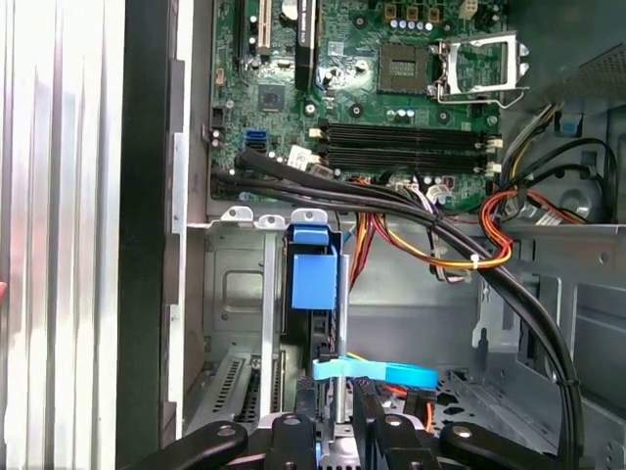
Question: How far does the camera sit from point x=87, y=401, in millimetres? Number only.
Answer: 337

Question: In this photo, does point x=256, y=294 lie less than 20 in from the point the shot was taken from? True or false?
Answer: true

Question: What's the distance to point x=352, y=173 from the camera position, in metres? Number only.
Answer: 0.321

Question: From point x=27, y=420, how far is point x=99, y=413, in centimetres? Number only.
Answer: 6.0

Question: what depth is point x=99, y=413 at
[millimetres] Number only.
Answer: 340

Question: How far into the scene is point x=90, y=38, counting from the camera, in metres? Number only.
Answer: 0.324

